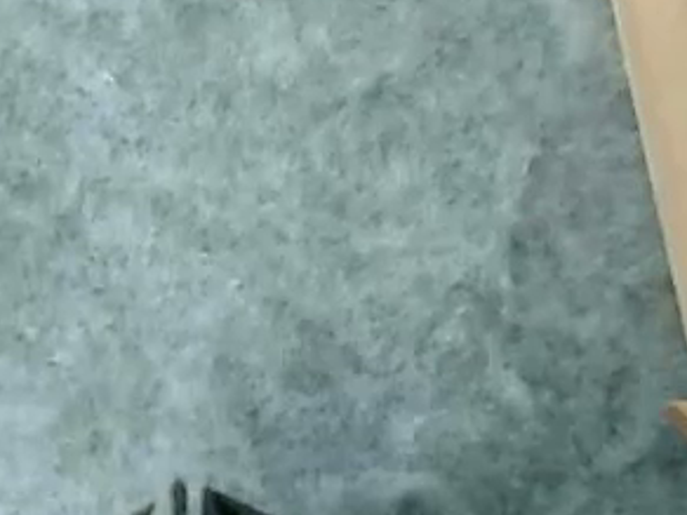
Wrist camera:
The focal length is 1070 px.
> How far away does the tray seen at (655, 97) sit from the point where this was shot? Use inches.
5.7 in
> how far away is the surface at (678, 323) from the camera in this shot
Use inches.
5.8 in
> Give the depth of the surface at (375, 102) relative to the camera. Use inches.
6.1 in
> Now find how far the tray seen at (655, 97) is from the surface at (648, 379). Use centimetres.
3.7 cm
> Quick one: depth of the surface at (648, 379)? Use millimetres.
145 mm
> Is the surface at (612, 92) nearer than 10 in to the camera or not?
Yes
